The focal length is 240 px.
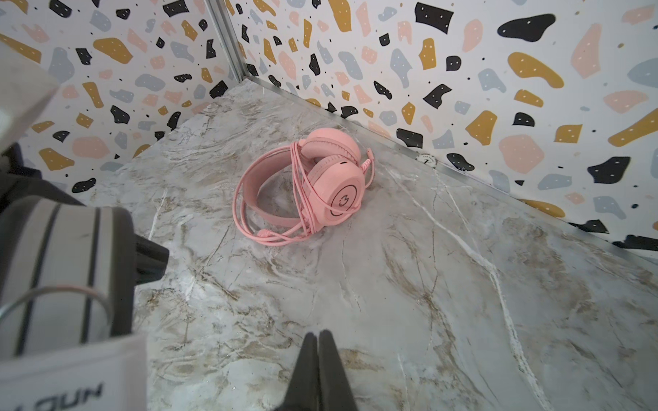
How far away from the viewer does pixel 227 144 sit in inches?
21.14

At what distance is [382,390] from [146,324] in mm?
333

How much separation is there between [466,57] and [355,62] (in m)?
0.191

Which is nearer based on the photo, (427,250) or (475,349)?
(475,349)

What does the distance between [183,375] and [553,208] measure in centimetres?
58.0

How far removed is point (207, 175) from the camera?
1.617 feet

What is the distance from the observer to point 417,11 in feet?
1.132

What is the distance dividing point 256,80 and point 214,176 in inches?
13.40

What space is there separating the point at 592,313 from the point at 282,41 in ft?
2.207

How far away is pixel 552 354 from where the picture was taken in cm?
29.2

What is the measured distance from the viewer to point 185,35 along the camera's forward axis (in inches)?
22.74

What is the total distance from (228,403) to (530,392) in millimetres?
340

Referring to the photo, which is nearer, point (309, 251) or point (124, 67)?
point (309, 251)

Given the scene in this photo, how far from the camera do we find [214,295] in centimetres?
35.8

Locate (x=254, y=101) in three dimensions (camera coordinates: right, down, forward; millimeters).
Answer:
(-191, -248, 615)

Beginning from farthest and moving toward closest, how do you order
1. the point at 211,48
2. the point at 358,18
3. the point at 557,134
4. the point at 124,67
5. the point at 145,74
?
the point at 211,48 > the point at 145,74 > the point at 124,67 > the point at 358,18 > the point at 557,134

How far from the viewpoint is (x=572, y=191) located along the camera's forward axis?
0.367m

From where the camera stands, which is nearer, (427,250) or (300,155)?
(427,250)

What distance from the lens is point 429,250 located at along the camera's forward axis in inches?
14.55

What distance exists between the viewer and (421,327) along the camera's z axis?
0.317 meters

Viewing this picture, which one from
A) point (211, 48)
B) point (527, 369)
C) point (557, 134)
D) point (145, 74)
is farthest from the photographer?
point (211, 48)

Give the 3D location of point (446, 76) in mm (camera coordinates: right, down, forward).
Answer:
(177, -182, 377)

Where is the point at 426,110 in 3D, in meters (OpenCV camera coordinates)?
(0.168, -0.155, 0.434)
